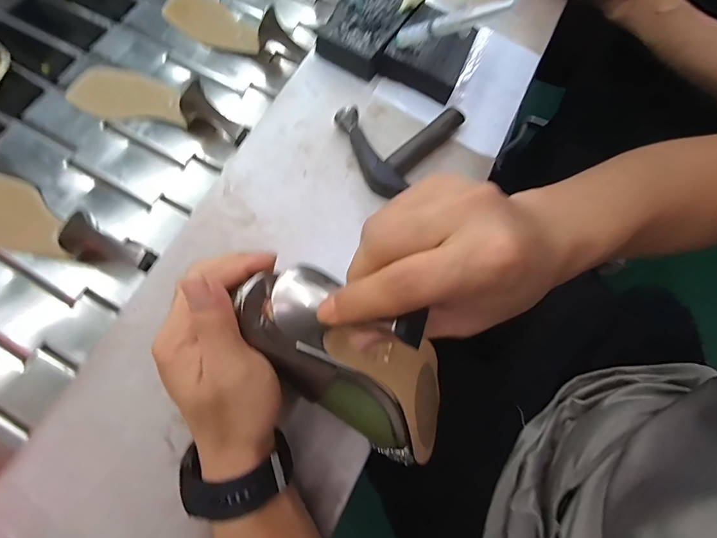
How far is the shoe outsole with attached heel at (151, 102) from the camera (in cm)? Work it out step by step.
Opposite edges: (65, 91), (250, 128)
True size ≈ 23.0 cm
Size in the image = √((250 - 65)² + (128 - 91)²) = 189 px
Focal length ≈ 380 px
Depth = focal length · true size / size in the image = 380 · 23.0 / 189 = 46.2 cm
